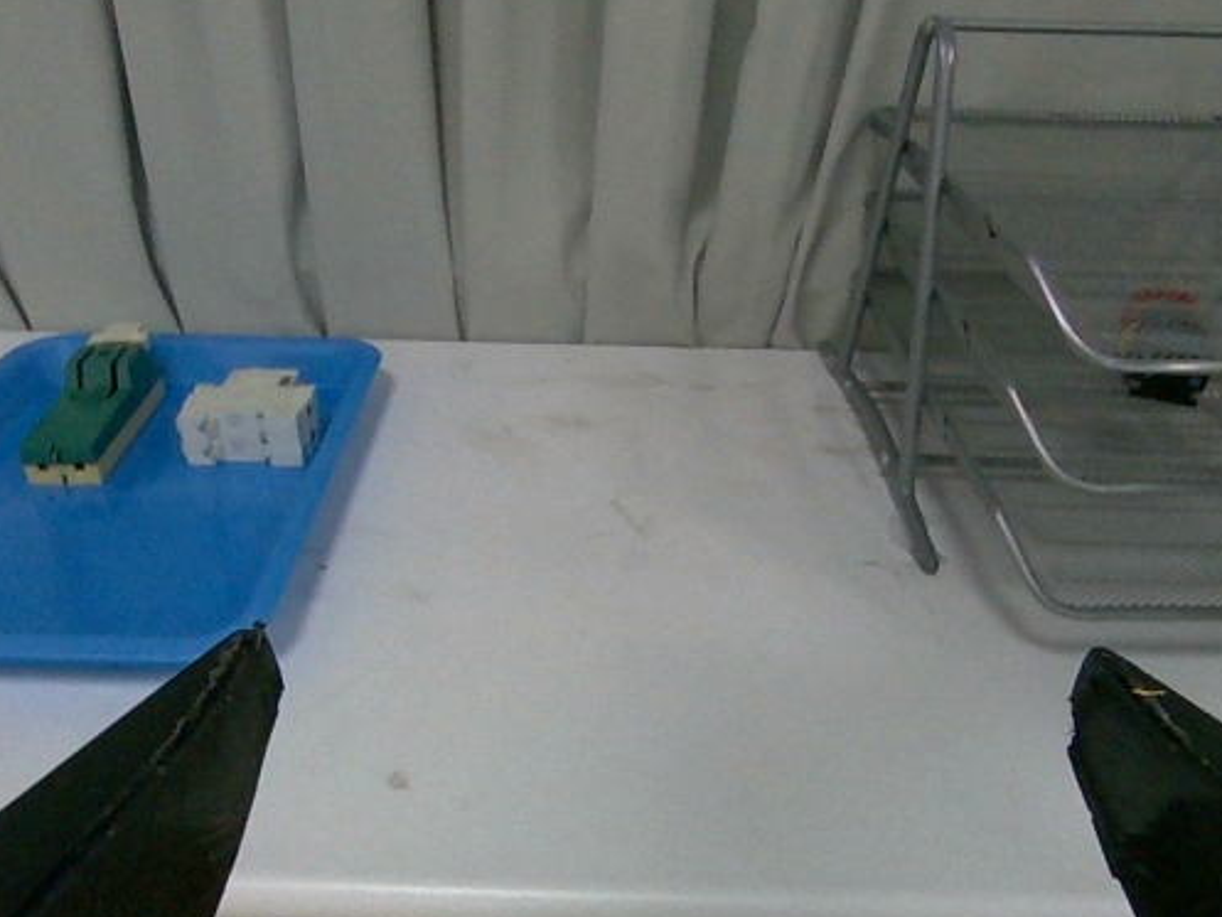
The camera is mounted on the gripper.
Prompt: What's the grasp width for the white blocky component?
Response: 83 millimeters

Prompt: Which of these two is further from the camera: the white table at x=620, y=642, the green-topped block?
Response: the green-topped block

